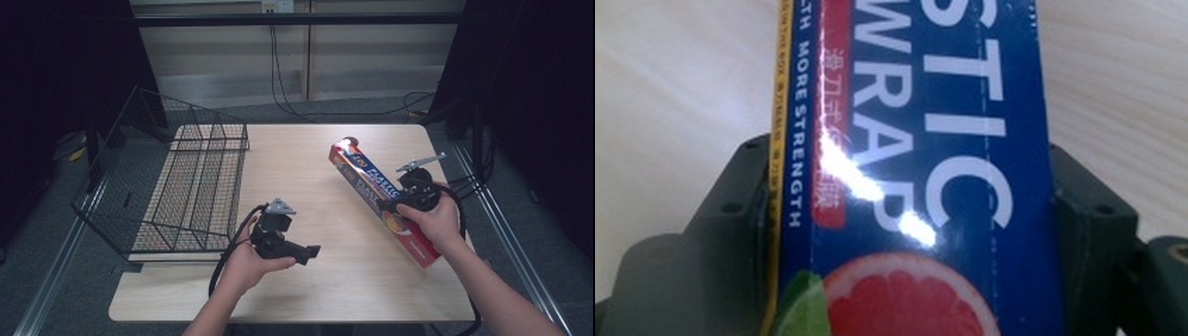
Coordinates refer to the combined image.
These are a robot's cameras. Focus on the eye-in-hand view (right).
Tell me how far into the scene the box at (x=914, y=75) sits, measured from the camera.
1: 0.9 centimeters
2: 3.5 centimeters
3: 1.8 centimeters
4: 6.8 centimeters
4
Report the depth value at the surface at (x=918, y=140).
1: 28.7 centimeters
2: 13.7 centimeters
3: 3.1 centimeters
4: 6.6 centimeters
4
Give me the direct distance from the box at (x=914, y=75) to the surface at (x=1119, y=143).
1: 10.0 centimeters
2: 16.5 centimeters
2
Check if the surface at (x=910, y=165) is closer to camera than the surface at (x=641, y=170).
1: Yes
2: No
1
the depth at the surface at (x=713, y=166)?
1: 4.8 centimeters
2: 9.8 centimeters
3: 20.3 centimeters
4: 2.3 centimeters
3
dist the surface at (x=860, y=184) to the surface at (x=641, y=170)?
1: 17.6 centimeters
2: 56.2 centimeters
3: 31.5 centimeters
1
